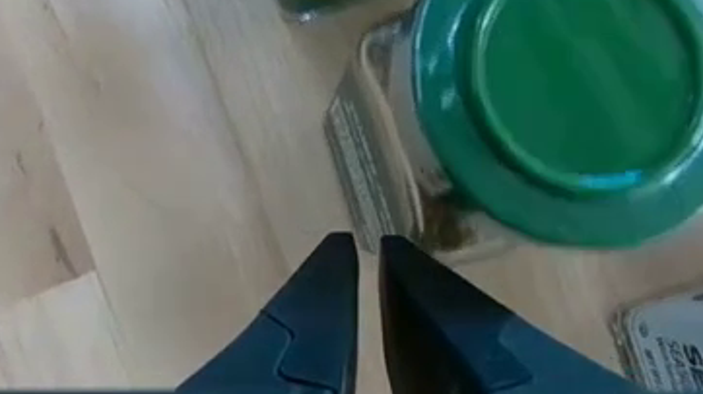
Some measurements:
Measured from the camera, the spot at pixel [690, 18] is 7.6 cm away.
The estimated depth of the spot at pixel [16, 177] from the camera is 21.1 cm.
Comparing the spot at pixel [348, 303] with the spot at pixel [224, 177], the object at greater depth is the spot at pixel [224, 177].
